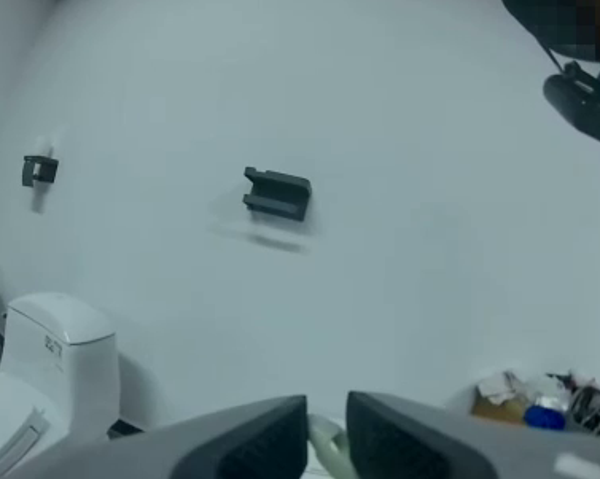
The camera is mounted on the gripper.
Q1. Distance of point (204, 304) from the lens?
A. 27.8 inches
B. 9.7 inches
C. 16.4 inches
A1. A. 27.8 inches

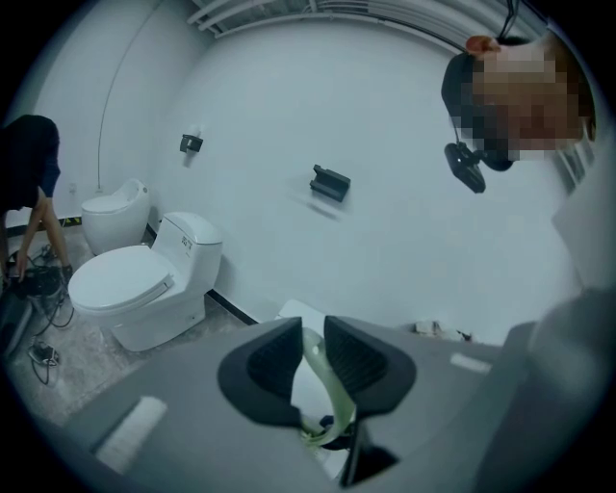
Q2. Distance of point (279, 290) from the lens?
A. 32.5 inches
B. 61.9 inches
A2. A. 32.5 inches

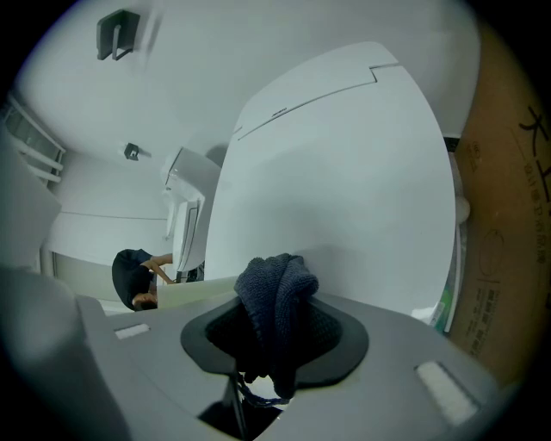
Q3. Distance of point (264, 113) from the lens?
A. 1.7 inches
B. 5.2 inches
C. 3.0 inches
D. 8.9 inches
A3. D. 8.9 inches

